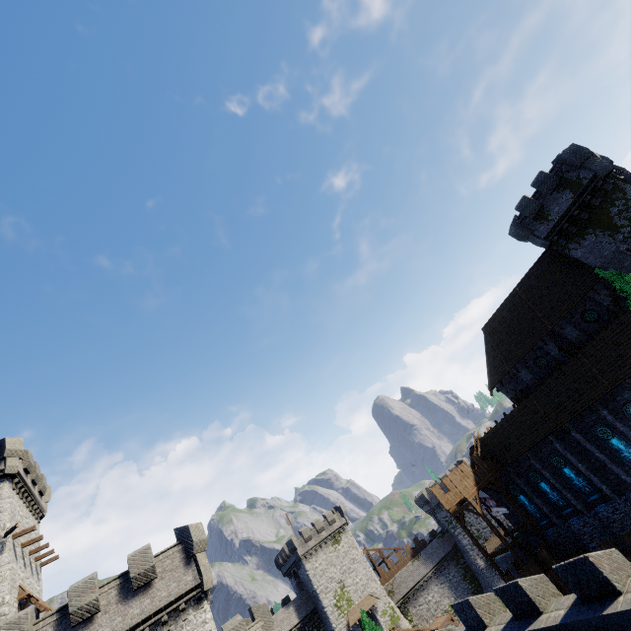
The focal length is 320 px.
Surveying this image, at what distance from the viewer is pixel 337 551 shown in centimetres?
5194

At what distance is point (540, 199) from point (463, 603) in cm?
2982

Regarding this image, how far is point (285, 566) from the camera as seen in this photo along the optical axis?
54156 millimetres

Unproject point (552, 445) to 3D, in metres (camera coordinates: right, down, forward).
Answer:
(21.20, 11.59, 28.20)

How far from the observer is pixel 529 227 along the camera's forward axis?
2872 centimetres

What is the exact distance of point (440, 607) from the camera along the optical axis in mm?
50688

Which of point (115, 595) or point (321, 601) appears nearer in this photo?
point (115, 595)

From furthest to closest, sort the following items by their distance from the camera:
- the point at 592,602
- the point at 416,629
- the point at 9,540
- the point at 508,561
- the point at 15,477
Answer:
1. the point at 416,629
2. the point at 508,561
3. the point at 15,477
4. the point at 9,540
5. the point at 592,602

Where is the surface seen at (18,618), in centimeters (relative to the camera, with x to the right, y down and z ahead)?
(-1588, 1620, 1686)

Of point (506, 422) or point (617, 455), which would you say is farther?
point (506, 422)

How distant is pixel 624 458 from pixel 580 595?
22346mm

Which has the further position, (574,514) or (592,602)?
(574,514)

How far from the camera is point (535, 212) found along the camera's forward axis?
91.5 ft

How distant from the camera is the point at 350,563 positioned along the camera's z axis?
5119cm

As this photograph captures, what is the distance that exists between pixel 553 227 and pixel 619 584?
88.4 ft

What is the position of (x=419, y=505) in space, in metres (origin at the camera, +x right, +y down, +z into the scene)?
(21.29, 38.84, 64.56)

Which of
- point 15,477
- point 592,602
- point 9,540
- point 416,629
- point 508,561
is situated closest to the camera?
point 592,602

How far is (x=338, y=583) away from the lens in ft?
160

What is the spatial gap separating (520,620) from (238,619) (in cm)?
2055

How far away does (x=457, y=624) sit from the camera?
45594 mm

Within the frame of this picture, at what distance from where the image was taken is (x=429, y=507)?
58344 millimetres

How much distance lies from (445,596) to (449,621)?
6501 millimetres

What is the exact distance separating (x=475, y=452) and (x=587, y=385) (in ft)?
39.3
